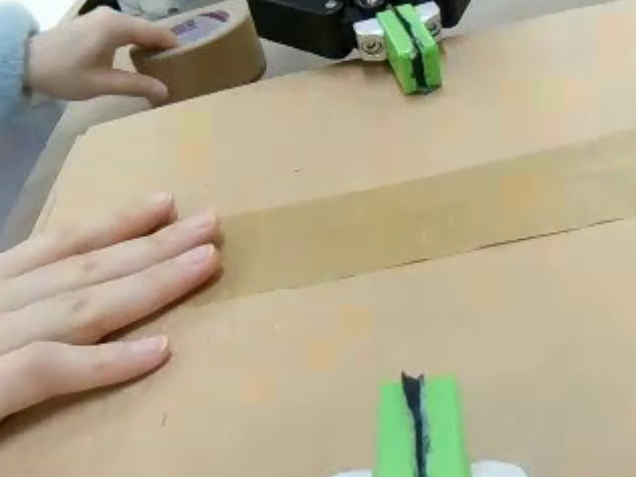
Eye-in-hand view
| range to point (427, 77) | 11.8 inches |
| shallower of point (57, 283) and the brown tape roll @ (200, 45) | Point (57, 283) |
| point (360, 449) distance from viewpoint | 6.5 inches |
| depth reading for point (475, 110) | 11.1 inches |
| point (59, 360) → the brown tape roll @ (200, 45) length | 15.6 inches |
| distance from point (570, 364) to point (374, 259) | 3.0 inches |
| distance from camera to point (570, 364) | 6.7 inches |
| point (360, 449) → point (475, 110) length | 6.4 inches |
